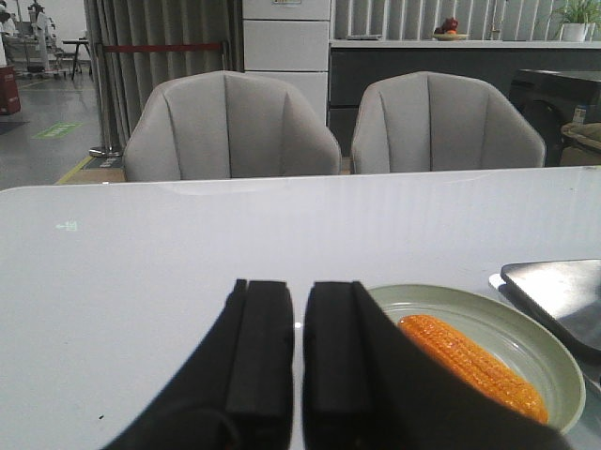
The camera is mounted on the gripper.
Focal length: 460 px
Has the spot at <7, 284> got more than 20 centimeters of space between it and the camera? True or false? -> True
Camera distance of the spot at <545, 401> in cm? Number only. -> 33.9
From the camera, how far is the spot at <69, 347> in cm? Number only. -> 41.1
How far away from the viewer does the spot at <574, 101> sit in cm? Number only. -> 192.1
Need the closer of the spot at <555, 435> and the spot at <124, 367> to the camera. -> spot at <555, 435>
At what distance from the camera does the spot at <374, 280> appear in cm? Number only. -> 52.3
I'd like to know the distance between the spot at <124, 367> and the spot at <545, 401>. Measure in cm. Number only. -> 32.9
